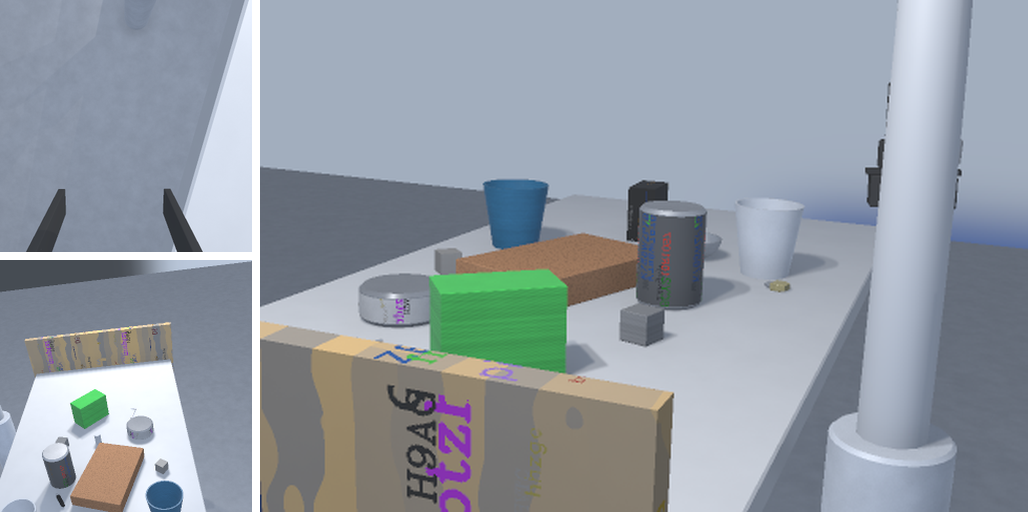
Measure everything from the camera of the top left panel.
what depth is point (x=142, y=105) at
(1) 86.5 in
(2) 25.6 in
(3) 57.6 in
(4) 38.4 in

4

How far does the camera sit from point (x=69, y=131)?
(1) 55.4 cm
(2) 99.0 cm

2

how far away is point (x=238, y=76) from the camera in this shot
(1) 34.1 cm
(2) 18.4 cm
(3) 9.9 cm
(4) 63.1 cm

2

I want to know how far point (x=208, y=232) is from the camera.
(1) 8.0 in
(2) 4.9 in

1

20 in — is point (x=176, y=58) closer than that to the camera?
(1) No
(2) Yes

1

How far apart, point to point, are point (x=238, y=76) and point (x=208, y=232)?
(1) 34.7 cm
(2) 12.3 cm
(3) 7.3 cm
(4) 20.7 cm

2

